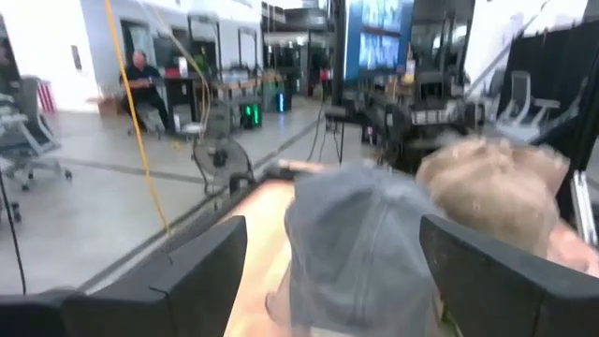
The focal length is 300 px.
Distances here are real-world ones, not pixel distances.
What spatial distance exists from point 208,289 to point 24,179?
4.091m

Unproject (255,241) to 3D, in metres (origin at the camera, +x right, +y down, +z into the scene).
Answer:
(-0.089, 0.132, 0.574)

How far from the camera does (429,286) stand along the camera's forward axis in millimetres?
258

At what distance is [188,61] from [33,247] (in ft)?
12.669

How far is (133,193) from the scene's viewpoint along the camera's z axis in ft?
9.654

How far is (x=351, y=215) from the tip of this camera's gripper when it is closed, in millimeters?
193

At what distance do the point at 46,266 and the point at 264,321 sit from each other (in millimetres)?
2153

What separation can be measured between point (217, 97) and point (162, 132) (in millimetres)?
1143

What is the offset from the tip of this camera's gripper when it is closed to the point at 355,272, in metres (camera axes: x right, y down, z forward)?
(0.039, 0.073, 0.168)

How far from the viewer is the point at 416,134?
2.039ft

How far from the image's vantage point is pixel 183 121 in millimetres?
5408

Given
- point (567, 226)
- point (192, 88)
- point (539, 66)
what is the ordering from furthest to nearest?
point (192, 88) → point (539, 66) → point (567, 226)

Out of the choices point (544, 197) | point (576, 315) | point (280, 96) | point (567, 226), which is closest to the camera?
point (576, 315)

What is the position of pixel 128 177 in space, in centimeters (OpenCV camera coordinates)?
(-190.3, 6.0, 331.2)

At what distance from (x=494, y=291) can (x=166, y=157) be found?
4445 millimetres

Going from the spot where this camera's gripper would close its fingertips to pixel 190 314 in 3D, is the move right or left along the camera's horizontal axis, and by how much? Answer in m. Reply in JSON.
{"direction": "left", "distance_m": 0.035}

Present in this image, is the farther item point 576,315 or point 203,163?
point 203,163

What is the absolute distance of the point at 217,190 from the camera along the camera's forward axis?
3.059m

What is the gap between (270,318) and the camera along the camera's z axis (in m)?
0.404

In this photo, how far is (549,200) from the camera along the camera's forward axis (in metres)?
0.416

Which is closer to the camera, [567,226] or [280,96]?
[567,226]

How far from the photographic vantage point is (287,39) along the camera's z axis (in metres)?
6.067

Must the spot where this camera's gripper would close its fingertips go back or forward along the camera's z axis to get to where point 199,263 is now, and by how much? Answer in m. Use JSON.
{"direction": "back", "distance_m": 0.038}

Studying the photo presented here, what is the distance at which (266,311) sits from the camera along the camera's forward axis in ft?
1.365

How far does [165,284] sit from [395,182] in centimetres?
30.2

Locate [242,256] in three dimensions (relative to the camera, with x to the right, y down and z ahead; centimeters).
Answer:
(-2.0, 2.9, 10.2)

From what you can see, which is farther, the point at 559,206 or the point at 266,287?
the point at 559,206
